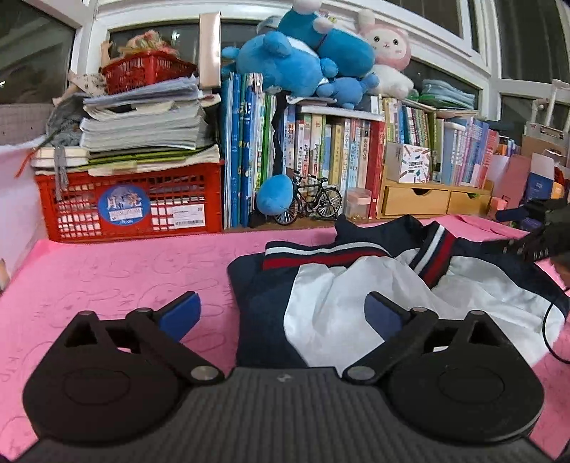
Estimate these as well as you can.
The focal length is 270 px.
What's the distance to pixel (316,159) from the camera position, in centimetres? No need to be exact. It's about 55 cm away.
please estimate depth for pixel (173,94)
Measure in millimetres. 354 mm, roughly.
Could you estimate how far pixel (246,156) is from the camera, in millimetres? 463 mm, roughly.
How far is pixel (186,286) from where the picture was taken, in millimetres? I'd estimate 305 mm.
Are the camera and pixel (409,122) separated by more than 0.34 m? yes
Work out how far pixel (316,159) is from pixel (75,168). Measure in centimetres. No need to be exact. It's about 47 cm.
